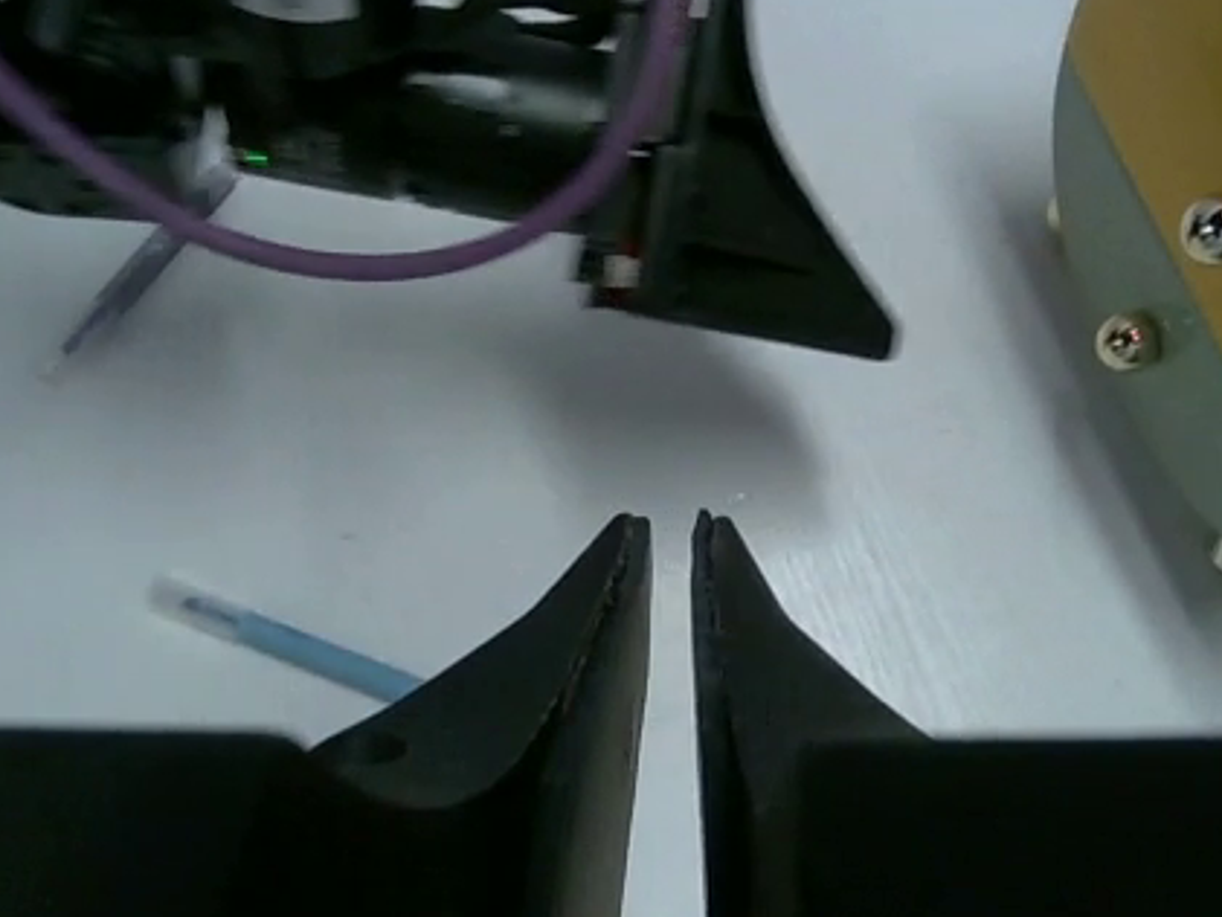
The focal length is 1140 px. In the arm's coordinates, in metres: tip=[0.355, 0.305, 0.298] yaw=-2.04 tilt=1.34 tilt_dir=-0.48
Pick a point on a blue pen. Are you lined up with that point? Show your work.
Blue pen: at (181, 602)
Going straight down, the gripper lands at: (670, 807)
Gap right in the image ~ -0.186 m
Gap up in the image ~ 0.071 m
Image right, in the arm's axes = (cos(yaw), sin(yaw)) = (cos(-2.04), sin(-2.04)) = (-0.452, -0.892)
Image up, in the arm's axes = (-sin(yaw), cos(yaw)) = (0.892, -0.452)
Move = gap right * image right + gap up * image up = -0.186 * (-0.452, -0.892) + 0.071 * (0.892, -0.452) = (0.147, 0.134) m
Goal = tip + move = (0.355, 0.305) + (0.147, 0.134) = (0.502, 0.439) m
Length of the move = sqrt(0.147**2 + 0.134**2) = 0.199 m
Lined up (within 0.02 m)? 0.199 >= 0.02, so no
